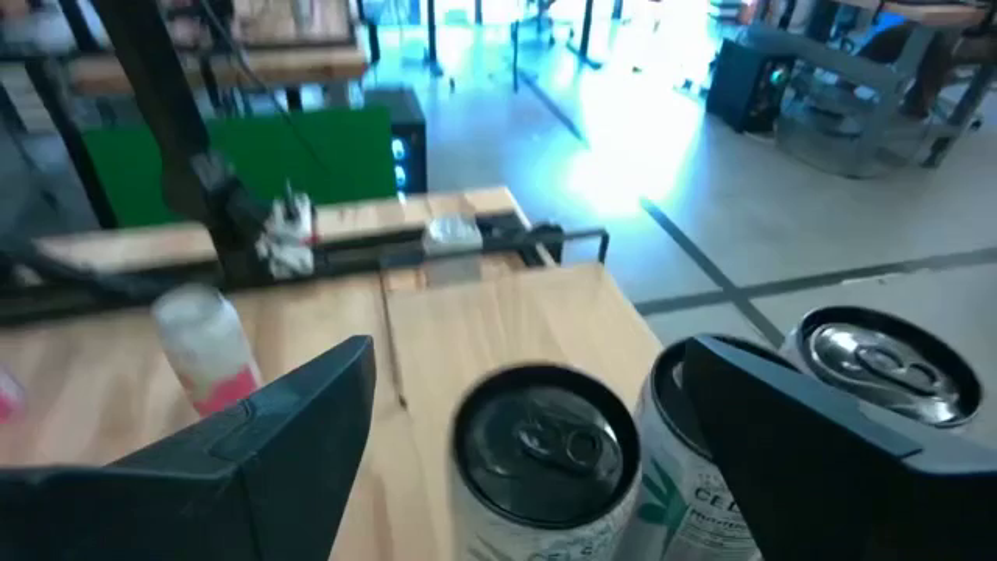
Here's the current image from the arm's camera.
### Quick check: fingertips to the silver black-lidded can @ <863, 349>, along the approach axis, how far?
Approx. 5.8 centimeters

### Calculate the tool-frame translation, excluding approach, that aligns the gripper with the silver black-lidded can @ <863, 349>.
Right: 11.6 centimeters; down: 2.9 centimeters

